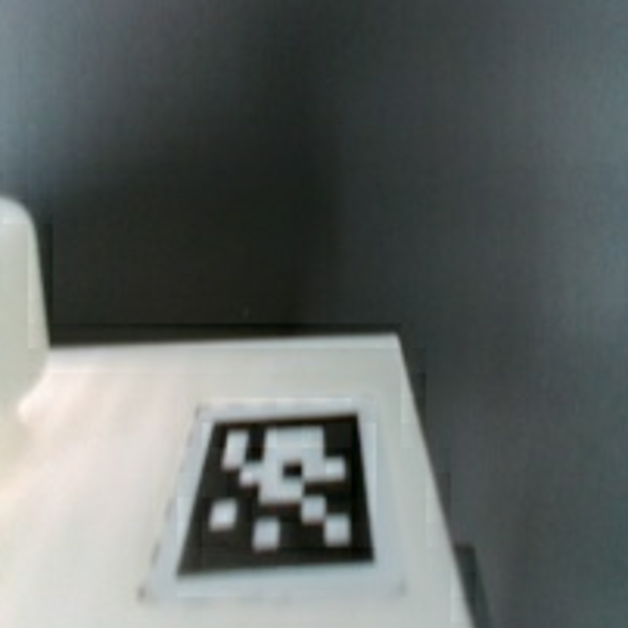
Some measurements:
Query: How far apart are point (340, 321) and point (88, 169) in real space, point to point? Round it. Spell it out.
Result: two inches
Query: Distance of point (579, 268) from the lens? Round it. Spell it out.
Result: four inches
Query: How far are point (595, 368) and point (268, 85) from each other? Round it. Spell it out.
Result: three inches
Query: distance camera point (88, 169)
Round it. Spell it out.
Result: four inches
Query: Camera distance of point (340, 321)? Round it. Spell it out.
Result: four inches
